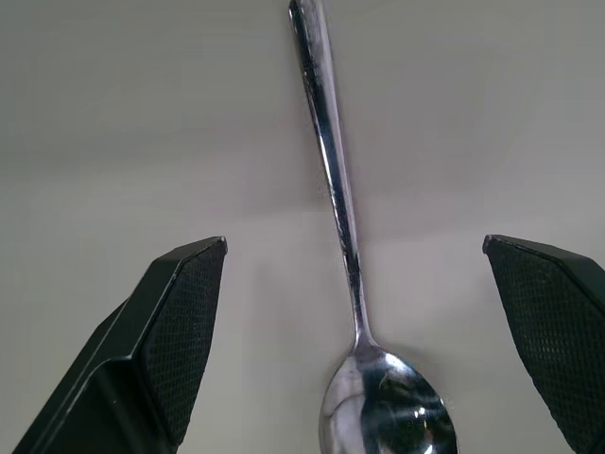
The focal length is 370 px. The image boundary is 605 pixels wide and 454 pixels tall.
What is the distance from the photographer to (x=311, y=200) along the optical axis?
12.2cm

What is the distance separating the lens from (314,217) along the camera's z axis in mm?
123

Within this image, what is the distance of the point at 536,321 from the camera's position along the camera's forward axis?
80mm

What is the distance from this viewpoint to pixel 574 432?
68 millimetres

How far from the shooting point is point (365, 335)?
0.411 ft

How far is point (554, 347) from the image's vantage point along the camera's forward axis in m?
0.074

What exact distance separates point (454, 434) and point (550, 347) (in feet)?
0.193

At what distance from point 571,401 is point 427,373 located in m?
0.057

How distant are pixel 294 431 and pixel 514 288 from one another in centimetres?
7.7

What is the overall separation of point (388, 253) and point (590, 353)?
0.216ft

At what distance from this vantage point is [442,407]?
0.395 ft

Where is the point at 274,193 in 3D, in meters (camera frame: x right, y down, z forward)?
(-0.007, -0.011, 0.121)

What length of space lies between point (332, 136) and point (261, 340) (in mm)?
69

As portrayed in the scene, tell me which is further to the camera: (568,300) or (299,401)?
(299,401)

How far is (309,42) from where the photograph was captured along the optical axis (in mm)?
114

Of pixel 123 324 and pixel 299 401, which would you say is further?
pixel 299 401

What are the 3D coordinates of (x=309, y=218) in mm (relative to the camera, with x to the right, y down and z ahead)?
(4, -3, 123)

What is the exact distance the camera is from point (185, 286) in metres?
0.074

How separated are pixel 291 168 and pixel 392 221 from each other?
38 millimetres

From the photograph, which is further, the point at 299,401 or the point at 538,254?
the point at 299,401

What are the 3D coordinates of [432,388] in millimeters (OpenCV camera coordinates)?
(45, 53, 122)
